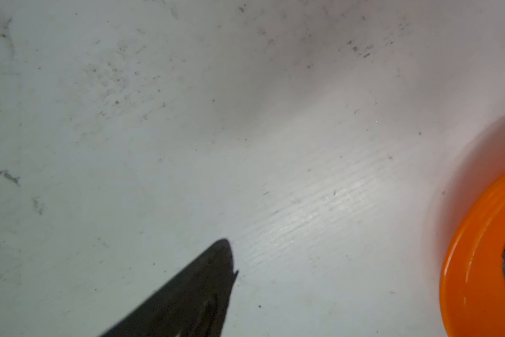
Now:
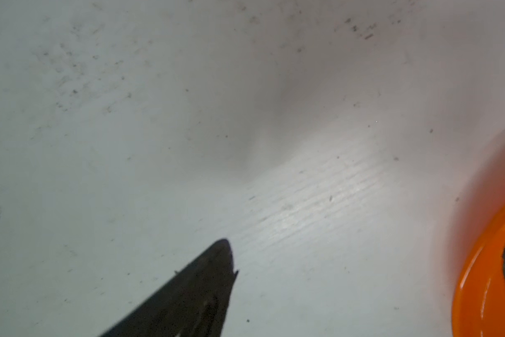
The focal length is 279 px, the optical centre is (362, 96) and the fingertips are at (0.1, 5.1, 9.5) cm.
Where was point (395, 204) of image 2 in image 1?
[391, 197]
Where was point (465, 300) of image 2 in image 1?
[450, 281]
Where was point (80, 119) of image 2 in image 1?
[120, 126]
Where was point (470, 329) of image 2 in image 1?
[456, 308]
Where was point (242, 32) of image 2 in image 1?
[262, 53]
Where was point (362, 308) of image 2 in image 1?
[362, 293]
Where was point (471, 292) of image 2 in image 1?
[454, 277]
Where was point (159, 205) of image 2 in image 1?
[184, 201]
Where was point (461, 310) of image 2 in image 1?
[447, 291]
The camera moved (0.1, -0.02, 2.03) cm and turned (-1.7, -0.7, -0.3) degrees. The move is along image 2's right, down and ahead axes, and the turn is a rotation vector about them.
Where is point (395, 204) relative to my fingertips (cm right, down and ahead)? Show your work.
Same point in image 1: (391, 197)
Lens distortion: small
Without the rotation = (391, 197) rotated by (1.7, 0.7, 0.3) degrees = (394, 188)
Disparity in y = 188 - 204 = -16 px
Pixels from centre = 188 - 96 = 92 px
Depth = (focal length * move down - pixels from centre * move ahead) / disparity = (279 * (-0.02) - 92 * 2.03) / (-16) = (-5.58 - 186.76) / (-16) = -192.34 / (-16) = 12.0 cm
Right of the camera ~ 1.4 cm
Down from the camera ~ 4.4 cm
From the fingertips = (right, down, depth) - fingertips = (1.4, 4.4, 12.0) - (0.1, 5.1, 9.5) = (1.3, -0.7, 2.5) cm
Between the fingers? no
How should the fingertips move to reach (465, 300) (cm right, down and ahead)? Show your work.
Same point in image 1: (450, 281)
Lens distortion: small
Without the rotation = (450, 281) rotated by (1.7, 0.7, 0.3) degrees = (451, 270)
Disparity in y = 270 - 300 = -30 px
Pixels from centre = 270 - 96 = 174 px
Depth = (focal length * move down - pixels from centre * move ahead) / disparity = (279 * (-0.02) - 174 * 2.03) / (-30) = (-5.58 - 353.22) / (-30) = -358.8 / (-30) = 12.0 cm
Right of the camera ~ 4.4 cm
Down from the camera ~ 8.2 cm
From the fingertips = (right, down, depth) - fingertips = (4.4, 8.2, 12.0) - (0.1, 5.1, 9.5) = (4.3, 3.1, 2.5) cm
Between the fingers? no
